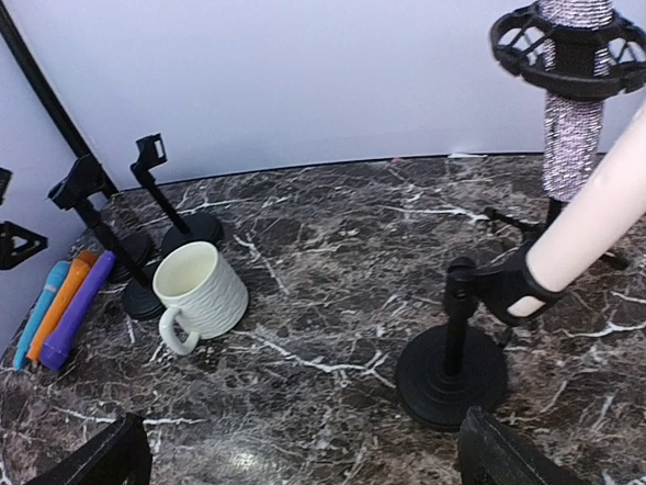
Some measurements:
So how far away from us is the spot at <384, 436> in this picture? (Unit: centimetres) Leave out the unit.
31.7
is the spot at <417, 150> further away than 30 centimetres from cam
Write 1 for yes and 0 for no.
1
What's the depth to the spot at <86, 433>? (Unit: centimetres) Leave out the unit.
38.3
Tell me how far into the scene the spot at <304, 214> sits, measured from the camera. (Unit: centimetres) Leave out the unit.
57.6
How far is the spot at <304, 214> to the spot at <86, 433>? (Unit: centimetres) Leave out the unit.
45.2
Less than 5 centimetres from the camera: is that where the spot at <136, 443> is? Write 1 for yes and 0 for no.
0
